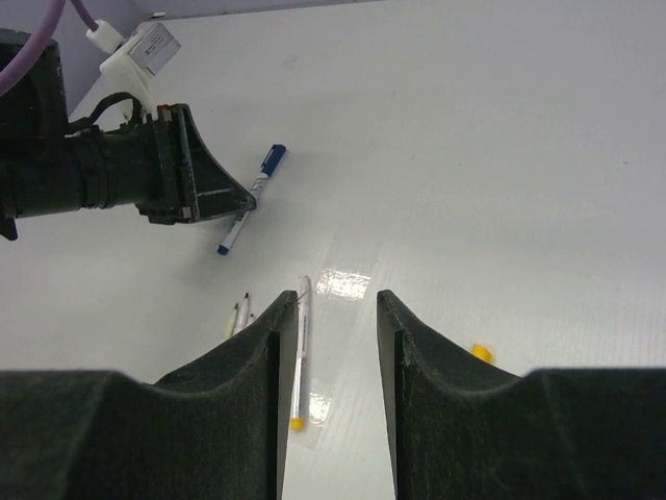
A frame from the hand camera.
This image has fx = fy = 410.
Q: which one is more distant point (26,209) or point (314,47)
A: That's point (314,47).
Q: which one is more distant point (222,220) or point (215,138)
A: That's point (215,138).
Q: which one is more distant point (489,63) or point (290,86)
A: That's point (290,86).
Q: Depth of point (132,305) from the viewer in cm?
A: It's roughly 42.2 cm from the lens.
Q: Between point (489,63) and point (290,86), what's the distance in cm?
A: 23.7 cm
